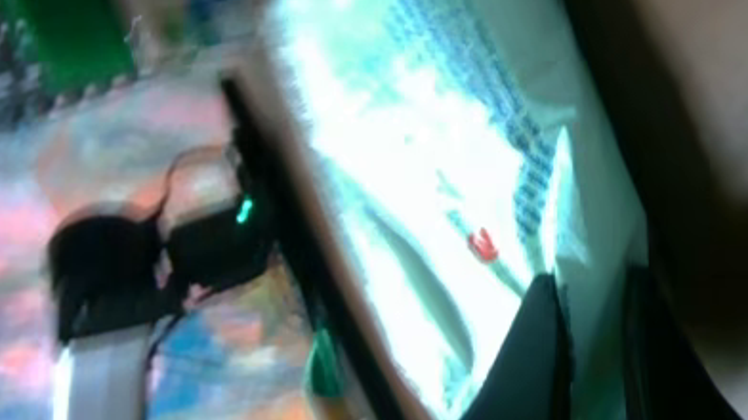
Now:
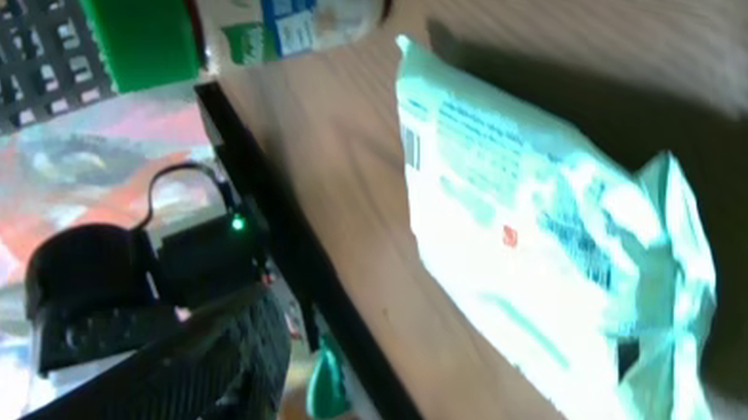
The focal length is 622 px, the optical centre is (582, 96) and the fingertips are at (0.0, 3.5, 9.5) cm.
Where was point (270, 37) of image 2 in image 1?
[201, 18]
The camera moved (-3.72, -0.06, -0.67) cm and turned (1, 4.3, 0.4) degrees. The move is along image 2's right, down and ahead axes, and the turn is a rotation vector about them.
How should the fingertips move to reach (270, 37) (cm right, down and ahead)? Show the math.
In image 1: (201, 18)
Lens distortion: small
Corrected for the turn = (201, 18) rotated by (-1, -4.3, -0.4) degrees = (134, 28)
Shift in x = 134 - 270 = -136 px
Pixels from centre = 134 - 582 = -448 px
Depth = (focal length × move right - pixels from centre × move ahead) / shift = (622 × (-3.72) - (-448) × (-0.67)) / (-136) = (-2313.84 - 300.16) / (-136) = -2614 / (-136) = 19.2 cm
Right of the camera = (x - centre x) × depth / focal length = (270 - 582) × 19.2 / 622 = -9.6 cm
Down from the camera = (y - centre y) × depth / focal length = (37 - 96) × 19.2 / 622 = -1.8 cm
From the fingertips = (right, down, depth) - fingertips = (-9.6, -1.8, 19.2) - (0.0, 3.5, 9.5) = (-9.6, -5.3, 9.7) cm
Is that point where the fingertips would close? no
